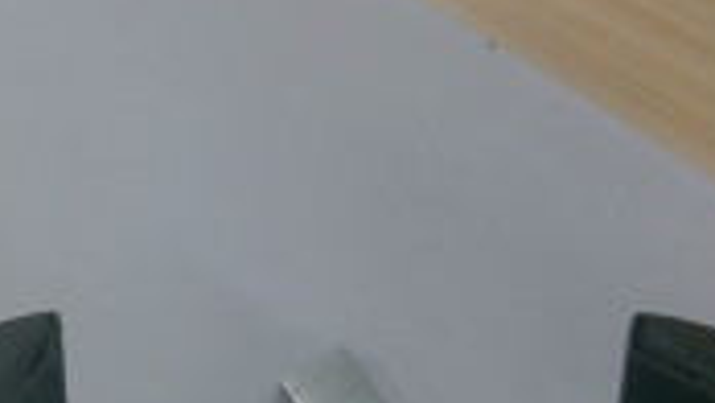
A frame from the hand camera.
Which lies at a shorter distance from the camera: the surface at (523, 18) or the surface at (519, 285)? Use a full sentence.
Between the surface at (523, 18) and the surface at (519, 285), the one that comes first in depth is the surface at (519, 285).
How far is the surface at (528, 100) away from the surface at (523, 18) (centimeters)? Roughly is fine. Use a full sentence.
A straight line from the surface at (528, 100) to the surface at (523, 18) would be 5 centimeters long.
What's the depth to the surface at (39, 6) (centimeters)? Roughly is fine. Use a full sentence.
Seen from the camera, the surface at (39, 6) lies at a depth of 19 centimeters.
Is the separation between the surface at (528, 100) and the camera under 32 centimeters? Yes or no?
yes
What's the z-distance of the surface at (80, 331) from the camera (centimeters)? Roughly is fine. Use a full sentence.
Judging by eye, the surface at (80, 331) is 15 centimeters from the camera.
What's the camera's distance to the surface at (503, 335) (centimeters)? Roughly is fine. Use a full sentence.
In camera coordinates, the surface at (503, 335) has a depth of 16 centimeters.
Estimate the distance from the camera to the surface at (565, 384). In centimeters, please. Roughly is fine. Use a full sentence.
Judging by eye, the surface at (565, 384) is 15 centimeters from the camera.
